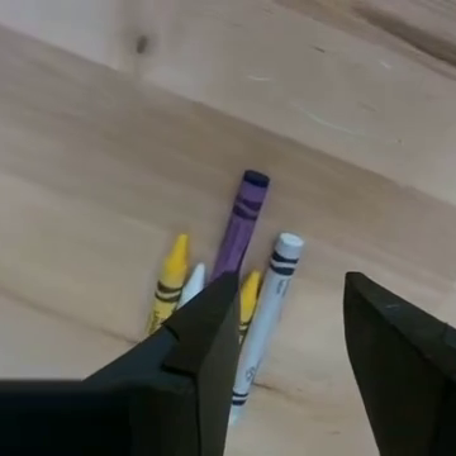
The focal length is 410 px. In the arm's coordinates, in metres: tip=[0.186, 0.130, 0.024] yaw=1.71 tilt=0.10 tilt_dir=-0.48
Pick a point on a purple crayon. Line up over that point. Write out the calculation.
Purple crayon: at (251, 196)
Where the gripper would land: (299, 239)
Offset right in the picture ≈ -0.015 m
Offset up in the picture ≈ 0.016 m
Picture right, in the arm's axes = (cos(yaw), sin(yaw)) = (cos(1.71), sin(1.71)) = (-0.139, 0.990)
Picture up, in the arm's axes = (-sin(yaw), cos(yaw)) = (-0.990, -0.139)
Move = offset right · picture right + offset up · picture up = -0.015 · (-0.139, 0.990) + 0.016 · (-0.990, -0.139) = (-0.014, -0.017) m
Goal = tip + move = (0.186, 0.130) + (-0.014, -0.017) = (0.172, 0.113) m
Distance to move = √((-0.014)² + (-0.017)²) = 0.022 m
Lined up already (within 0.02 m)? 0.022 ≥ 0.02, so no
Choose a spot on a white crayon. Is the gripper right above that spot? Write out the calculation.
White crayon: at (284, 259)
Where the gripper would land: (299, 239)
Offset right in the picture ≈ -0.005 m
Offset up in the picture ≈ -0.006 m
Picture right, in the arm's axes = (cos(yaw), sin(yaw)) = (cos(1.71), sin(1.71)) = (-0.139, 0.990)
Picture up, in the arm's axes = (-sin(yaw), cos(yaw)) = (-0.990, -0.139)
Move = offset right · picture right + offset up · picture up = -0.005 · (-0.139, 0.990) + (-0.006) · (-0.990, -0.139) = (0.007, -0.004) m
Goal = tip + move = (0.186, 0.130) + (0.007, -0.004) = (0.193, 0.126) m
Distance to move = √(0.007² + (-0.004)²) = 0.008 m
Lined up (within 0.02 m)? 0.008 < 0.02, so yes
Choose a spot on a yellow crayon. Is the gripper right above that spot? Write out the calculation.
Yellow crayon: at (175, 270)
Where the gripper would land: (299, 239)
Offset right in the picture ≈ -0.041 m
Offset up in the picture ≈ -0.010 m
Picture right, in the arm's axes = (cos(yaw), sin(yaw)) = (cos(1.71), sin(1.71)) = (-0.139, 0.990)
Picture up, in the arm's axes = (-sin(yaw), cos(yaw)) = (-0.990, -0.139)
Move = offset right · picture right + offset up · picture up = -0.041 · (-0.139, 0.990) + (-0.010) · (-0.990, -0.139) = (0.016, -0.039) m
Goal = tip + move = (0.186, 0.130) + (0.016, -0.039) = (0.202, 0.091) m
Distance to move = √(0.016² + (-0.039)²) = 0.042 m
Lined up (within 0.02 m)? 0.042 ≥ 0.02, so no
